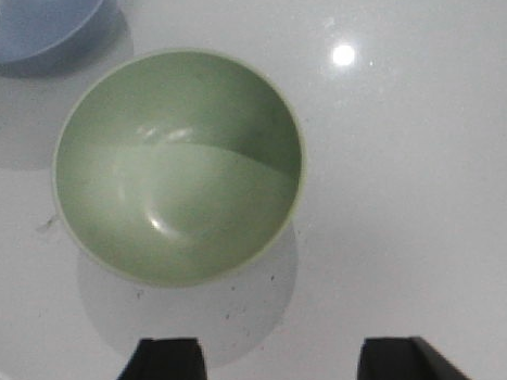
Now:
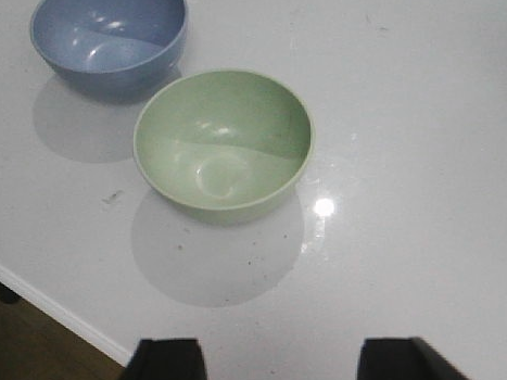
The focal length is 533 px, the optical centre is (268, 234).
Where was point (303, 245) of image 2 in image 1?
[296, 291]
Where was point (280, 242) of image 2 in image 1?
[266, 284]
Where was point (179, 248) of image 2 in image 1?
[139, 295]
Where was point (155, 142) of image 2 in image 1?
[89, 165]
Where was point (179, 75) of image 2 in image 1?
[125, 26]
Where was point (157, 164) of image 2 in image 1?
[96, 195]
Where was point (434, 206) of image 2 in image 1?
[471, 224]
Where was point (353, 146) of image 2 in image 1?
[364, 132]
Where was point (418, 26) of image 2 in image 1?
out of view
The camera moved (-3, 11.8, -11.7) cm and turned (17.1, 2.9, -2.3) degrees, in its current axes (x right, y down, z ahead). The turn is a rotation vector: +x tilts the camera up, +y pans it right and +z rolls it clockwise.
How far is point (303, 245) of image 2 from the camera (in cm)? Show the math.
Same point in image 1: (296, 291)
Lens distortion: small
Without the rotation = (296, 291) rotated by (-17.1, -2.9, 2.3) degrees = (264, 463)
Disparity in y = 463 - 245 = 218 px
Pixels from centre = 463 - 234 = 229 px
Depth = (focal length · move down - pixels from centre · move ahead) / disparity = (533 · 11.8 - 229 · (-11.7)) / 218 = (6289.4 - (-2679.3)) / 218 = 8968.7 / 218 = 41.1 cm
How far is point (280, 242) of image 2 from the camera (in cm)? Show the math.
Same point in image 1: (266, 284)
Lens distortion: small
Without the rotation = (266, 284) rotated by (-17.1, -2.9, 2.3) degrees = (232, 454)
Disparity in y = 454 - 242 = 212 px
Pixels from centre = 454 - 234 = 220 px
Depth = (focal length · move down - pixels from centre · move ahead) / disparity = (533 · 11.8 - 220 · (-11.7)) / 212 = (6289.4 - (-2574)) / 212 = 8863.4 / 212 = 41.8 cm
